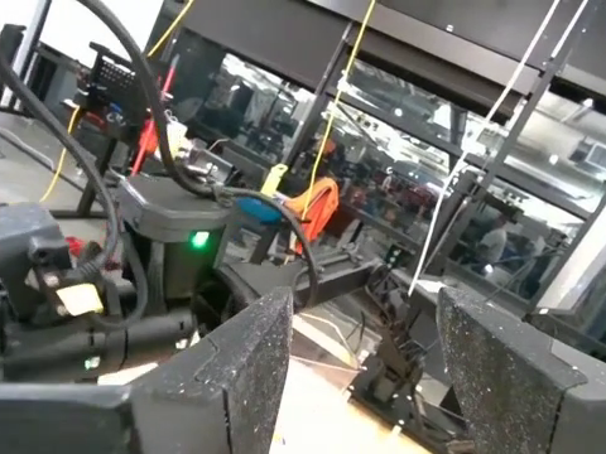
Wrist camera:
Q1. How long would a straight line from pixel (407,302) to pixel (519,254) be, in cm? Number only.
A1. 309

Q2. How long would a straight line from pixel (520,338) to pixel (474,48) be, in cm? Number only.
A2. 361

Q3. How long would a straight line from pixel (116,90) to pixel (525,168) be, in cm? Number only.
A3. 300

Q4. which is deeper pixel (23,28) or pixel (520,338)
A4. pixel (23,28)

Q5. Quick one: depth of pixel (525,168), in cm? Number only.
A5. 323

